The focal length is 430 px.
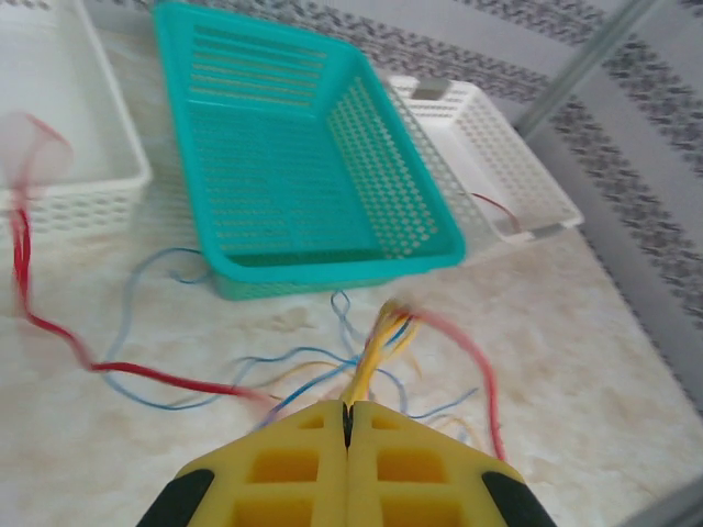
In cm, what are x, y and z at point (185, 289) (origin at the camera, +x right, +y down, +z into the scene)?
(-14.7, 2.0, 39.9)

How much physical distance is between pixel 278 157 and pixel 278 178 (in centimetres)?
3.6

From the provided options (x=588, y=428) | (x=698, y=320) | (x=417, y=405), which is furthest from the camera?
(x=698, y=320)

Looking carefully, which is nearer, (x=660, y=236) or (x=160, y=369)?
(x=160, y=369)

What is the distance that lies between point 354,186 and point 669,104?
0.578 meters

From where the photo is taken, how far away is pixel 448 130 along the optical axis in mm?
759

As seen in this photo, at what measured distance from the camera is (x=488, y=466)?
0.216 feet

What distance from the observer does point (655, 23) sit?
2.390ft

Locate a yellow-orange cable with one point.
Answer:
(374, 349)

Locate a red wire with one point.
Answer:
(22, 220)

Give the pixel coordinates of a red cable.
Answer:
(489, 380)

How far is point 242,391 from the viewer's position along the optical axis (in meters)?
0.371

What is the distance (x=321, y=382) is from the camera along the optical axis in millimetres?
406

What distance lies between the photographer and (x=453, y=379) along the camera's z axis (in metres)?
0.474

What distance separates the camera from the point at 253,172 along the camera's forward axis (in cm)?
51.0

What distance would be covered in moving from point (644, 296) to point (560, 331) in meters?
0.277

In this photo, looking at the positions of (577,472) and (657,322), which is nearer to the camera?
(577,472)

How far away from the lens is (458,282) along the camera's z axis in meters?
0.563

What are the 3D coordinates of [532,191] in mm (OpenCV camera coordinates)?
(296, -119, 678)

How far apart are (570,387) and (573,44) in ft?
2.084
